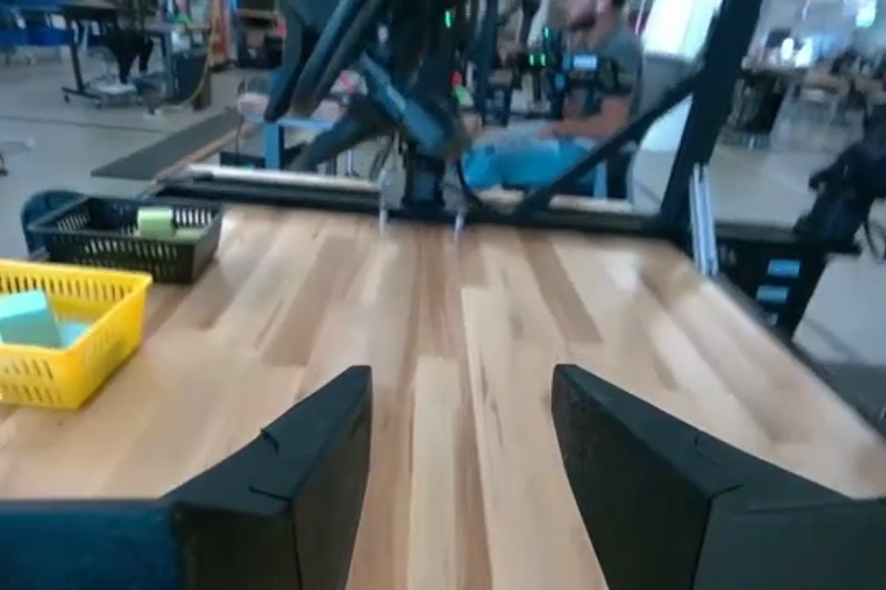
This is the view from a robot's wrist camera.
**Question:** Measure the gap from the fingertips to the yellow bin near (54, 376). I need it in inches. Tell me briefly.
**Answer:** Measured from the fingertips, the yellow bin near (54, 376) is 13.0 inches away.

